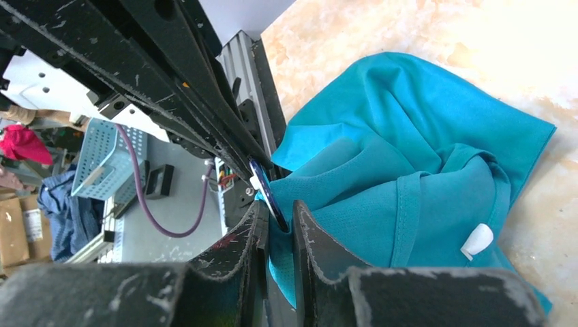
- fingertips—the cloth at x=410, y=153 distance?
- 0.218m.
